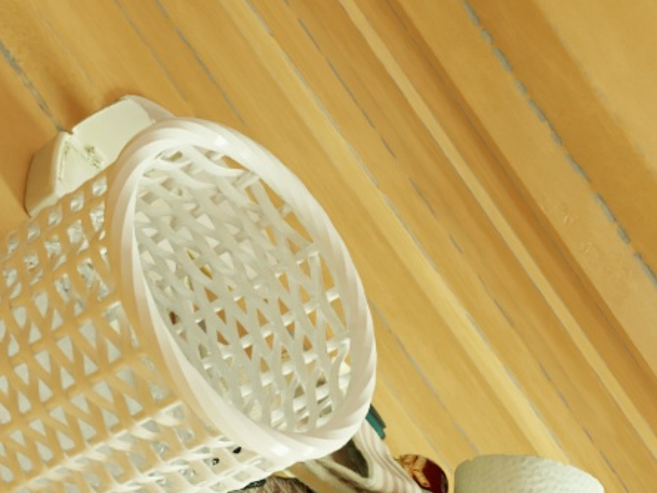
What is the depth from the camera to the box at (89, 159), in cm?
106.3
